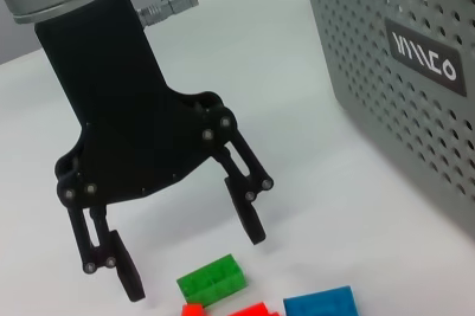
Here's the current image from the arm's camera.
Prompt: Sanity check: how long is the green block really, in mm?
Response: 31mm end to end.

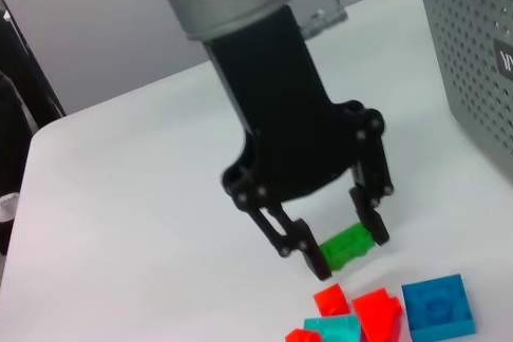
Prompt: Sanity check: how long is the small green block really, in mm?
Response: 27mm end to end.

